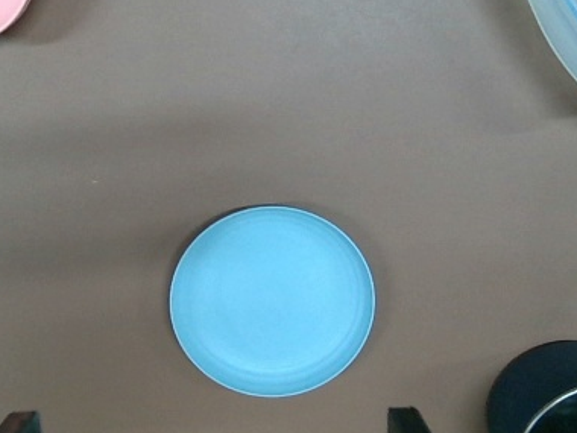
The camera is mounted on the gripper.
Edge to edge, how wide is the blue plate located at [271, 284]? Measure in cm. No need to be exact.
I'd say 20 cm.

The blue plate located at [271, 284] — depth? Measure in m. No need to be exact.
It's roughly 0.58 m from the lens.

